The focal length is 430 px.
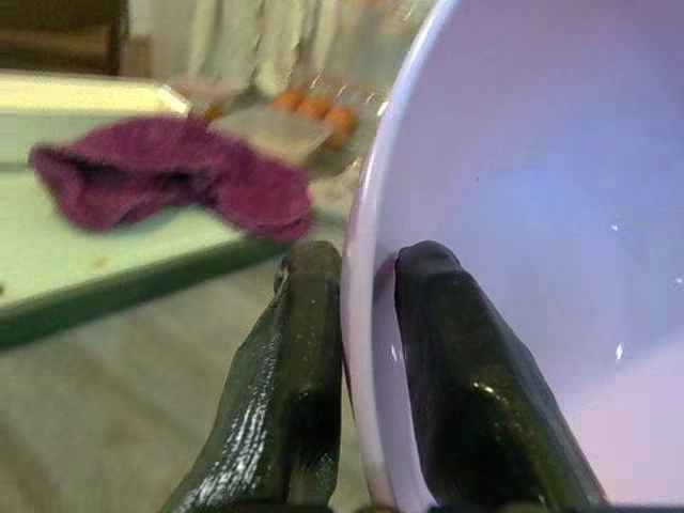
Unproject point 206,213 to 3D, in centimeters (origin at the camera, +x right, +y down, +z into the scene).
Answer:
(-11.5, -3.2, 37.3)

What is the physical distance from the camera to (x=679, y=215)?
0.125m

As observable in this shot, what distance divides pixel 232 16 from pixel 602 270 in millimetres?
960

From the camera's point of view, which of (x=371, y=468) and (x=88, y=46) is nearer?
(x=371, y=468)

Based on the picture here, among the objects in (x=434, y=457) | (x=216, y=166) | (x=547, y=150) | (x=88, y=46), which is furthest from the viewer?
(x=88, y=46)

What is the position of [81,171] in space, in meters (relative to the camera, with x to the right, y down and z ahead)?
(-0.185, -0.056, 0.310)

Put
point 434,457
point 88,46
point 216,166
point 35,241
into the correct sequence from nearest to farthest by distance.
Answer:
point 434,457
point 35,241
point 216,166
point 88,46

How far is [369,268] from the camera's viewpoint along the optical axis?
2.80 inches

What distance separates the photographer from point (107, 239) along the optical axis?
12.38 inches

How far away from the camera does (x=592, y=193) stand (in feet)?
0.400

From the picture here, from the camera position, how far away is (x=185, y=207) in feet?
1.226

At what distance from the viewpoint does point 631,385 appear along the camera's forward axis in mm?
126

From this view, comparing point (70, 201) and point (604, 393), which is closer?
point (604, 393)

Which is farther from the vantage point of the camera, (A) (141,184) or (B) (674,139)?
(A) (141,184)

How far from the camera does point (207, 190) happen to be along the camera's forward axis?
0.358 m

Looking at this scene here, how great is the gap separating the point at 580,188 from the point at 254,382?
0.347 feet

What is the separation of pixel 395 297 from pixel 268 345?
2.9cm

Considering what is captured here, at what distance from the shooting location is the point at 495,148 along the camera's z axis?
10.7 cm

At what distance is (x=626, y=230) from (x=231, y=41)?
95.9 centimetres

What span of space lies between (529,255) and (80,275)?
0.269m

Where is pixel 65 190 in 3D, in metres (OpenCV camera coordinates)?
(-0.193, -0.042, 0.304)

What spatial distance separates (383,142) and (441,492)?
5.4 centimetres

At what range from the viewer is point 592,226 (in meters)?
0.124
